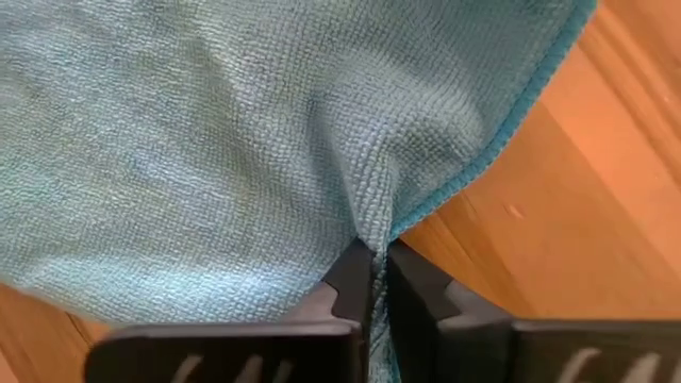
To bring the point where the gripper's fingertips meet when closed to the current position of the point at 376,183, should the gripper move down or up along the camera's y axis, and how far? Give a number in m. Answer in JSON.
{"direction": "up", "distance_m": 0.021}

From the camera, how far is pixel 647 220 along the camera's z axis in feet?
0.315

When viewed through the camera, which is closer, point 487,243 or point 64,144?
point 487,243

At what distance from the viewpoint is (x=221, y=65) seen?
0.116 metres

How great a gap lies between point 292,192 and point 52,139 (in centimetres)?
9.3

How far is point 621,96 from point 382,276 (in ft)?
0.278

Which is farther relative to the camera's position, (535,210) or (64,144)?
(64,144)

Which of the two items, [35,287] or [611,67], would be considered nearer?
[611,67]

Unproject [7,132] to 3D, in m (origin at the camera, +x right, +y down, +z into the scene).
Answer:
(-0.126, -0.022, 0.127)

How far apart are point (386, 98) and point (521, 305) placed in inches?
2.93

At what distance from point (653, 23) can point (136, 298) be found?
17.9 centimetres

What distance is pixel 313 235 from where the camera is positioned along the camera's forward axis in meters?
0.115

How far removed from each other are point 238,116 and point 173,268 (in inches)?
2.28

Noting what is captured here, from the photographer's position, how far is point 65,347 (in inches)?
5.43

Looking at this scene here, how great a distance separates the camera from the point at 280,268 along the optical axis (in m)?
0.116

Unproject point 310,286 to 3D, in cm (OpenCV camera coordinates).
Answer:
(-1.2, 3.1, 11.3)

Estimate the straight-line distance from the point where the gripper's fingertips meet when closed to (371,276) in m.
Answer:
0.028

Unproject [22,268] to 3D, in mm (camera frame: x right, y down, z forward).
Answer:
(-117, 27, 124)

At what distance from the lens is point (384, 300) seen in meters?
0.096

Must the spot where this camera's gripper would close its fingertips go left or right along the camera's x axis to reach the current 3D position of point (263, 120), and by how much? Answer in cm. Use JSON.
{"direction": "left", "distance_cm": 3.8}

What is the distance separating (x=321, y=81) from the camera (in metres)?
0.113

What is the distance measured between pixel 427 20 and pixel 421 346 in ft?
0.307

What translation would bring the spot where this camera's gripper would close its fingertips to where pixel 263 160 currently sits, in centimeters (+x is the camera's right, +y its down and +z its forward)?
(-3.8, -2.9, 0.6)

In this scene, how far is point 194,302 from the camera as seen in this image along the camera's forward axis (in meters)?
0.116

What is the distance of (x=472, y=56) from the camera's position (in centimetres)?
10.6
